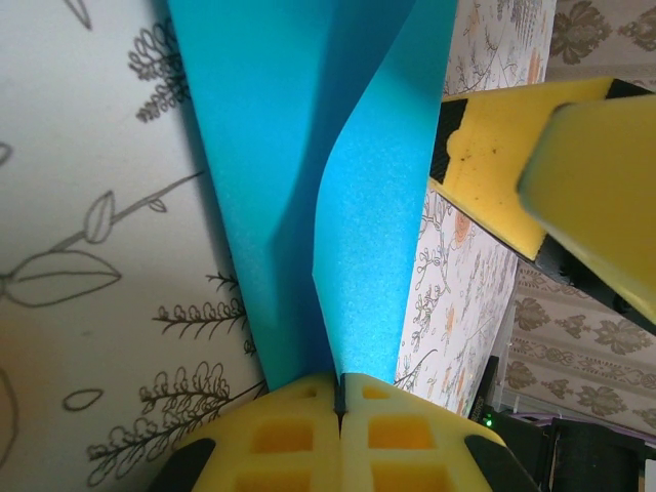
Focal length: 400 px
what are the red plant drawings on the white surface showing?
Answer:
they're dark grey, showing leaves and stems
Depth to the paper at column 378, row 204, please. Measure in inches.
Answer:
3.4 inches
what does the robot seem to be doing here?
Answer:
it seems to be folding a sheet of blue paper with its yellow grippers.
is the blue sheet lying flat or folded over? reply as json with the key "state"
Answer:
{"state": "folded over"}
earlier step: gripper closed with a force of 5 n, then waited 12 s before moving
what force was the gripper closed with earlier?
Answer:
5 n
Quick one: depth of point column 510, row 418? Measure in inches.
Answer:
16.0 inches
